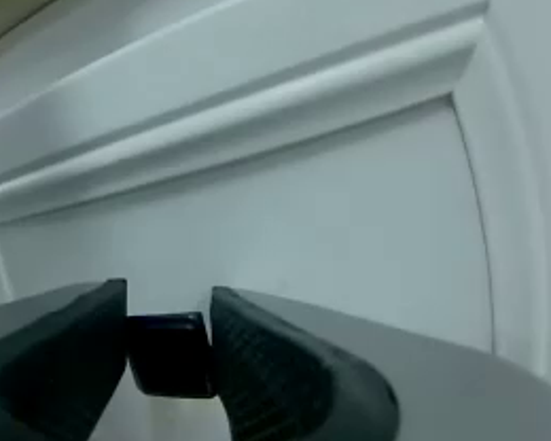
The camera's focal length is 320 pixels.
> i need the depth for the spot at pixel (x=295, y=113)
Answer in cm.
10.6 centimetres
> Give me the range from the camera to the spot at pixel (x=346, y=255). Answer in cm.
12.3 centimetres
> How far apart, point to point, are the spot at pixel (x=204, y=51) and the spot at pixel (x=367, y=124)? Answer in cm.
6.3 centimetres
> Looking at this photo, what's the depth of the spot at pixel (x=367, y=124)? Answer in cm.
11.2 centimetres
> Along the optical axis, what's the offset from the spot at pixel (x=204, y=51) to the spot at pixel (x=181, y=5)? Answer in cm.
4.6 centimetres
